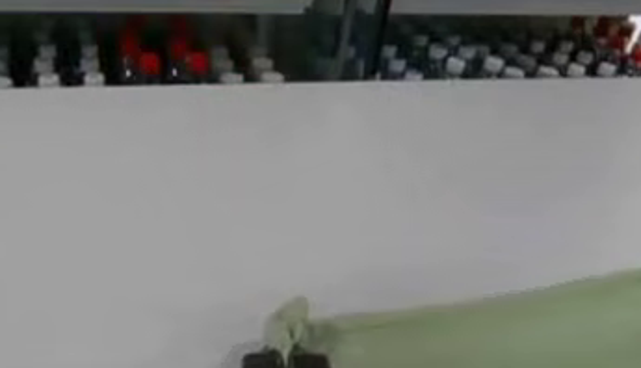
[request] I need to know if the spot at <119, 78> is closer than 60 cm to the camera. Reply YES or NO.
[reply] NO
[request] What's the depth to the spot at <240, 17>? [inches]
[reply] 44.7 in
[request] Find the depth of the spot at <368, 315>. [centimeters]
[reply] 25.8 cm
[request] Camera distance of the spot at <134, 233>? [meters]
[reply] 0.280 m
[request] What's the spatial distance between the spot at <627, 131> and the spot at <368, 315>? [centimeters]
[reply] 31.3 cm
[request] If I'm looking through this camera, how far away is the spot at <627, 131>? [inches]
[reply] 18.8 in
